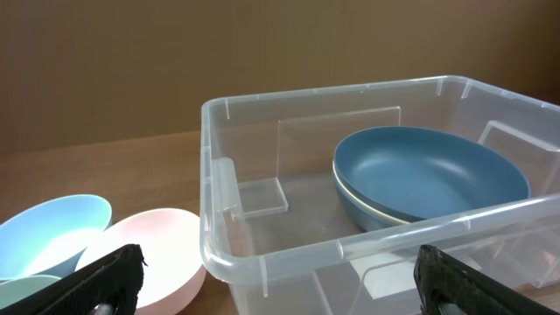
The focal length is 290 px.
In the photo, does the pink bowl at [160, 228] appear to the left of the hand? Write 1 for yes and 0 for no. 1
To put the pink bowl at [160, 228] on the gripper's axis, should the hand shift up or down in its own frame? down
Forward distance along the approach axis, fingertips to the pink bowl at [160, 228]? roughly 17.5 cm
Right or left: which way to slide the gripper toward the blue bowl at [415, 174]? right
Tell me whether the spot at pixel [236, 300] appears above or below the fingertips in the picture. below
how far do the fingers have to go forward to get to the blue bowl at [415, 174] roughly 27.0 cm
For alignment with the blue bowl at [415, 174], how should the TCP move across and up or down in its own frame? 18.4 cm right / 12.0 cm down
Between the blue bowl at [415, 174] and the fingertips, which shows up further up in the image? the blue bowl at [415, 174]
